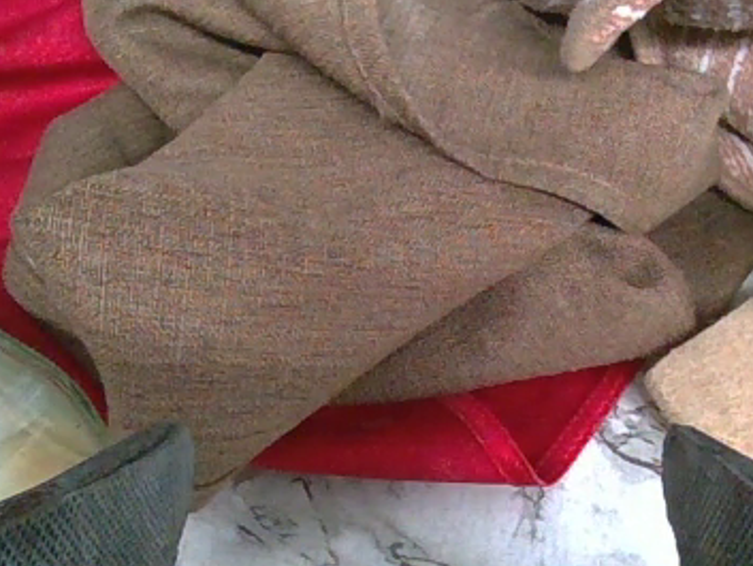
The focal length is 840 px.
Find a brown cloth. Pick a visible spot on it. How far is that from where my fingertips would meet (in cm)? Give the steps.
Where the fingertips would meet: at (396, 441), depth ~ 15.0 cm
Brown cloth: at (344, 182), depth ~ 20.9 cm
Forward = object depth - fingertip depth = 20.9 - 15.0 = 5.9 cm
Right of the fingertips ~ -1.6 cm
Down from the fingertips ~ -5.7 cm
Straight-line distance = sqrt(forward**2 + right**2 + down**2) = sqrt(5.9**2 + (-1.6)**2 + (-5.7)**2) = 8.4 cm
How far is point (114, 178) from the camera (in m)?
0.171
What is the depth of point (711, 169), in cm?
25.5
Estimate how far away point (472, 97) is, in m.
0.228
